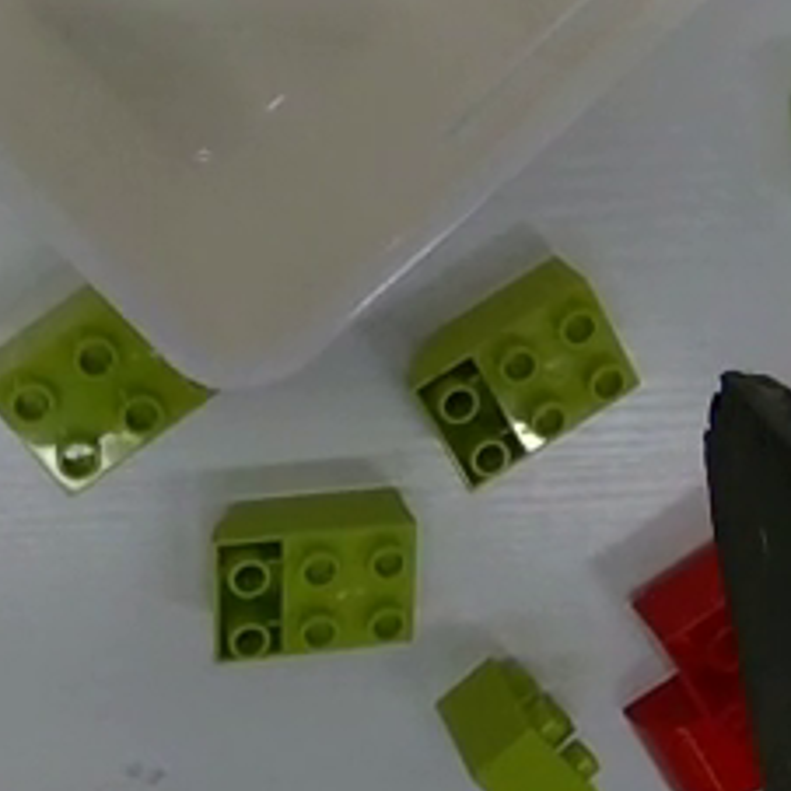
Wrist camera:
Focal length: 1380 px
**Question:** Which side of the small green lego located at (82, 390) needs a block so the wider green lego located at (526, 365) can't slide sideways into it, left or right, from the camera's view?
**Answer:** right

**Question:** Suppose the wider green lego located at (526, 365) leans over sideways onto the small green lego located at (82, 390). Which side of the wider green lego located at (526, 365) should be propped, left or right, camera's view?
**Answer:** left

